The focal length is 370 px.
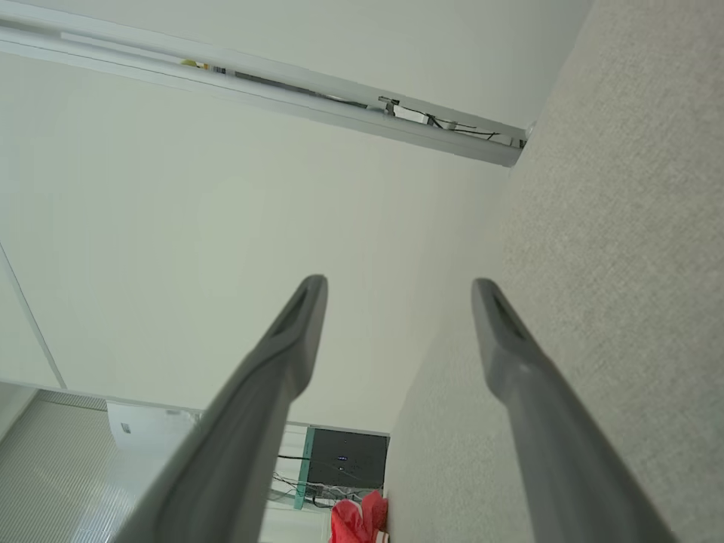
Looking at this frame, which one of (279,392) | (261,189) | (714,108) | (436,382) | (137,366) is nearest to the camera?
(279,392)

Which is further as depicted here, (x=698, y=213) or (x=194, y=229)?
(x=194, y=229)

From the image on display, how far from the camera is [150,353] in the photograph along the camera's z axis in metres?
1.087

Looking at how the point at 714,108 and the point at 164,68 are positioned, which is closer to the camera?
the point at 714,108

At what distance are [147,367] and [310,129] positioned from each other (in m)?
0.882

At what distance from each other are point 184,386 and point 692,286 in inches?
50.46

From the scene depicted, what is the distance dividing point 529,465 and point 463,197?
0.680m

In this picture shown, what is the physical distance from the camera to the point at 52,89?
66.4cm

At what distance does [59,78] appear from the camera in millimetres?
651

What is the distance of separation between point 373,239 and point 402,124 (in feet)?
0.798

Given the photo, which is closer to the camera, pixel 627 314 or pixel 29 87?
pixel 627 314

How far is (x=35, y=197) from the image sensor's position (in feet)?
2.633

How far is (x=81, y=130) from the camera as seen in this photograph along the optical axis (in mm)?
705

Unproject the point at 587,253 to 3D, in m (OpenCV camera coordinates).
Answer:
(0.131, -0.011, 0.201)

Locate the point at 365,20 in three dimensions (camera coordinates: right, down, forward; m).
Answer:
(0.005, -0.379, 0.548)

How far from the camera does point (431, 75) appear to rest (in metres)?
0.583

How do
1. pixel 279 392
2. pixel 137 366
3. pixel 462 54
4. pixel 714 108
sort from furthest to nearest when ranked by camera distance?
pixel 137 366 > pixel 462 54 > pixel 714 108 > pixel 279 392

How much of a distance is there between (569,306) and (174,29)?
685 mm

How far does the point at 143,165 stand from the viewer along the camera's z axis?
738mm

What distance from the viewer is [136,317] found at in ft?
3.277

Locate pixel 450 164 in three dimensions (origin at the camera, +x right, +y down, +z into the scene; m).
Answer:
(0.163, -0.198, 0.666)

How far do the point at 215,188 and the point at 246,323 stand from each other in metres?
0.370

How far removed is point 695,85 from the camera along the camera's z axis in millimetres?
145
